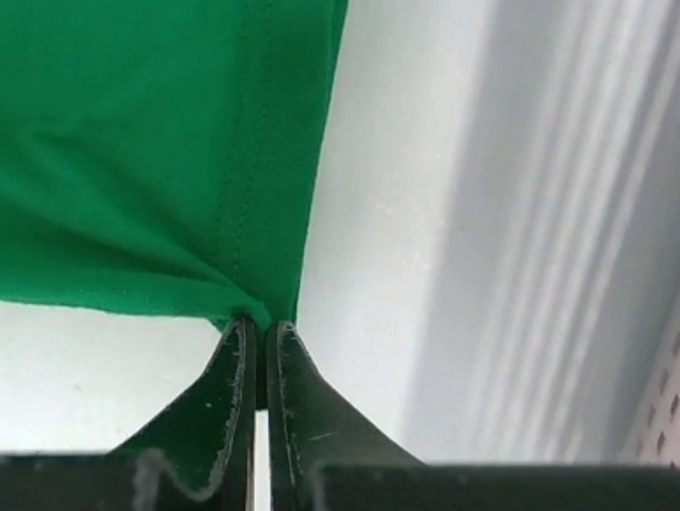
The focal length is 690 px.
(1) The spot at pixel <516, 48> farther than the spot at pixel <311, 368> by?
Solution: ~6.7 centimetres
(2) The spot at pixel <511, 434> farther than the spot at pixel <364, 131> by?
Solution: ~3.2 centimetres
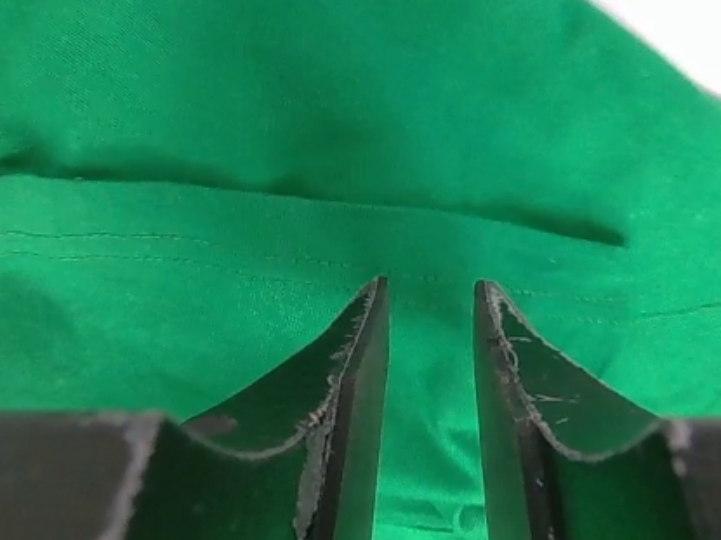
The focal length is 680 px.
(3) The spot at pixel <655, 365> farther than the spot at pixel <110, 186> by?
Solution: ~3.8 centimetres
